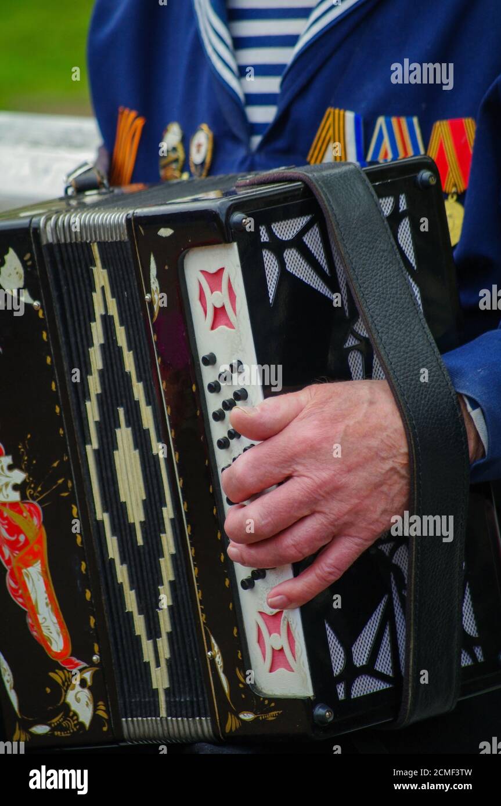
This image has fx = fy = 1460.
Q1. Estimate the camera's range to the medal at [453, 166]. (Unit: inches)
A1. ~34.4 inches.

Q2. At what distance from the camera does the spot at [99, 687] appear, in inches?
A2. ~33.8 inches.

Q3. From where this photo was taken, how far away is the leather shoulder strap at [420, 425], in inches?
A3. ~30.4 inches.

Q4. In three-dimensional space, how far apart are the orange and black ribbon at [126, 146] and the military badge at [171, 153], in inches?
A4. ~2.2 inches.

